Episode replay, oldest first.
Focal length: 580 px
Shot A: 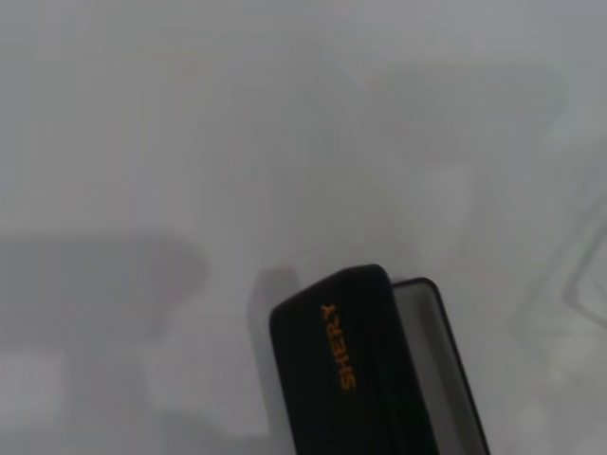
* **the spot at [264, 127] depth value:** 297 mm
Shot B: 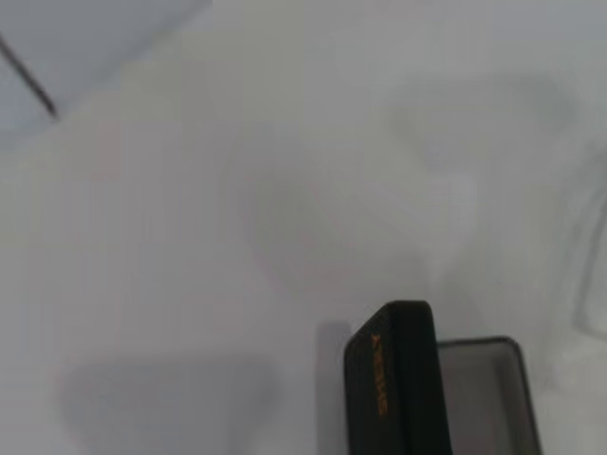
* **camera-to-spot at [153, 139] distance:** 356 mm
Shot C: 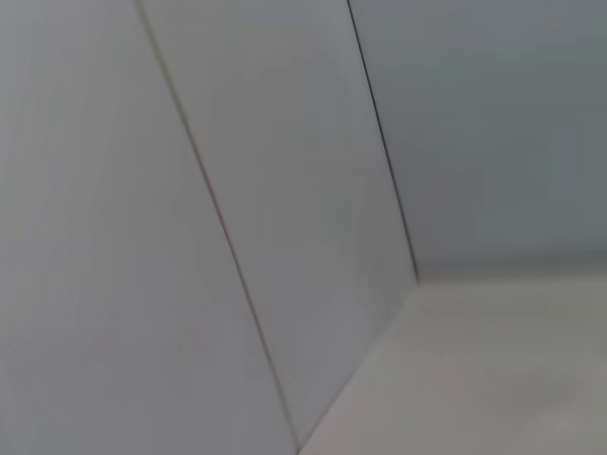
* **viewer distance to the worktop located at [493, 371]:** 620 mm
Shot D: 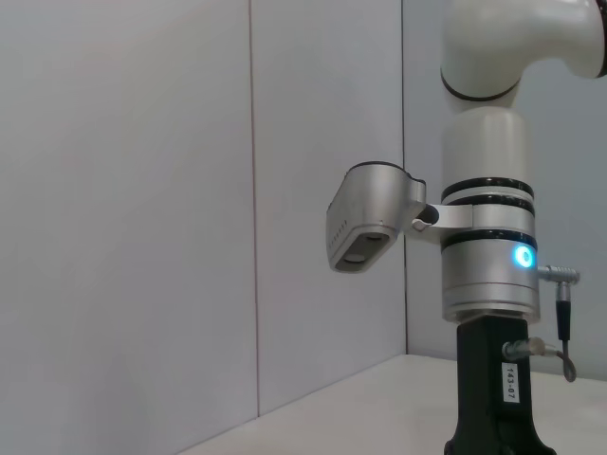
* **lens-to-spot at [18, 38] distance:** 448 mm
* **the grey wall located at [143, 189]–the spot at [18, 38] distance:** 161 mm
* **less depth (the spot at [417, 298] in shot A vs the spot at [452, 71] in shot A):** The spot at [417, 298] in shot A
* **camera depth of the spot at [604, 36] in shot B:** 351 mm
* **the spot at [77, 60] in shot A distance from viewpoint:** 299 mm
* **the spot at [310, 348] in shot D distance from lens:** 764 mm
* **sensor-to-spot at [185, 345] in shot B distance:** 306 mm
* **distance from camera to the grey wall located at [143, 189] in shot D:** 543 mm
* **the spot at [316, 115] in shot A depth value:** 302 mm
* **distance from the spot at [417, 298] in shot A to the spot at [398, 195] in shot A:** 54 mm
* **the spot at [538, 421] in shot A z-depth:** 264 mm
